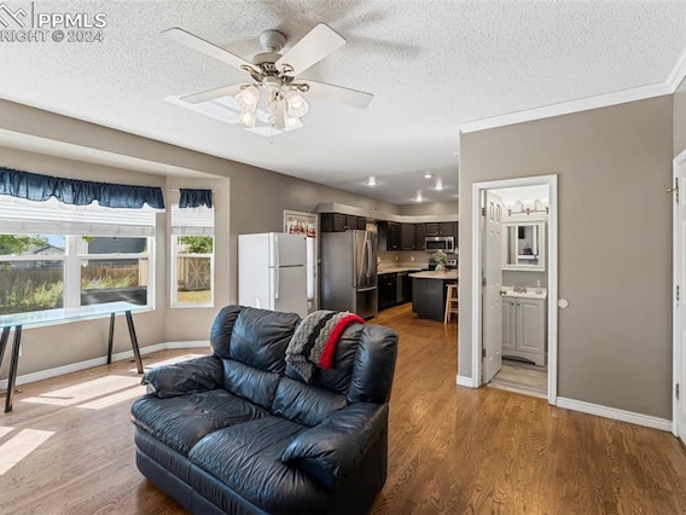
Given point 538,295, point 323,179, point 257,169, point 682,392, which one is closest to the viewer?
point 682,392

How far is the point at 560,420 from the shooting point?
2.89 meters

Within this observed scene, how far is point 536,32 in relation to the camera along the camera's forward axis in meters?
2.03

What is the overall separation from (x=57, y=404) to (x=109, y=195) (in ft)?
7.80

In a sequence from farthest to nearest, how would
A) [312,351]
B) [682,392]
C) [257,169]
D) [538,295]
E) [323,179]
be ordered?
[323,179] → [257,169] → [538,295] → [682,392] → [312,351]

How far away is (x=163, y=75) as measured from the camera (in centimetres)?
254

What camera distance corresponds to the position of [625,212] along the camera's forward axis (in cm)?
286

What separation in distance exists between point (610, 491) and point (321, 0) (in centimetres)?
317

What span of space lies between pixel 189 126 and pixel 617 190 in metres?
4.03

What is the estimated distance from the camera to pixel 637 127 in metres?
2.80

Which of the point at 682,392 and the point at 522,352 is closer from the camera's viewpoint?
the point at 682,392

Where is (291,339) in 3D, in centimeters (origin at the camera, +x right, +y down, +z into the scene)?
(-34, 54, 230)

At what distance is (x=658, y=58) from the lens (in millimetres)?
2319

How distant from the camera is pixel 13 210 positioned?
11.9 feet

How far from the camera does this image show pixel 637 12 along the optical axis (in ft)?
6.13

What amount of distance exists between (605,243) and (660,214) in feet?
1.33

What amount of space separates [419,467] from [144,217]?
4.44 m

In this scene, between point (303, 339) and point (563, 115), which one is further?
point (563, 115)

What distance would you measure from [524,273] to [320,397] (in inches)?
149

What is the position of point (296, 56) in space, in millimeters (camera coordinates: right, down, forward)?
(-233, -1004, 1738)

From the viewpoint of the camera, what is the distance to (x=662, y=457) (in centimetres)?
236

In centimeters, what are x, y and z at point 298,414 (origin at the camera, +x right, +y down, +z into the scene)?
(-27, 94, 209)

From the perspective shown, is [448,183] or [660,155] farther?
[448,183]
